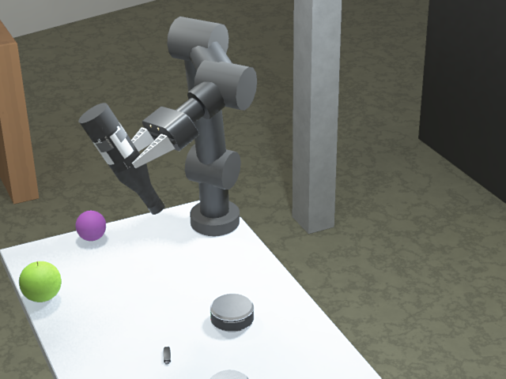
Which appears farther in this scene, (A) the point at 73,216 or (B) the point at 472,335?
(A) the point at 73,216

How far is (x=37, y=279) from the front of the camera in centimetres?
194.8

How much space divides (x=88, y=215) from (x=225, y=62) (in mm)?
492

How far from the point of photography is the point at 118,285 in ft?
6.69

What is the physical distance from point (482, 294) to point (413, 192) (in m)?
0.66

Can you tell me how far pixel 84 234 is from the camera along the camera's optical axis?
2150 mm

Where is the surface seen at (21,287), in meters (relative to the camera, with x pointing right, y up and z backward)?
(-0.455, -0.192, -1.961)

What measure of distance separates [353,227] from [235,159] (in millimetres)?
1441

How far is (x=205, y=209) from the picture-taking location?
2191 mm

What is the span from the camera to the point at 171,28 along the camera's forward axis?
1.96m

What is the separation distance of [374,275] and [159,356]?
153.1 cm

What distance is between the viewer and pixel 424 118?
4015 mm

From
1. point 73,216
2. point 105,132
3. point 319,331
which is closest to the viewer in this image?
point 105,132

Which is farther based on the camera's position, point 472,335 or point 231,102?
point 472,335

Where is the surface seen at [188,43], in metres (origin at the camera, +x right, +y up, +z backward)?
(-0.126, 0.285, -1.946)

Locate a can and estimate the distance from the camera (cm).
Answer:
(232, 313), 189.8 cm

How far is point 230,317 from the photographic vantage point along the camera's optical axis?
1886mm

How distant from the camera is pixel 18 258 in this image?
6.986 ft
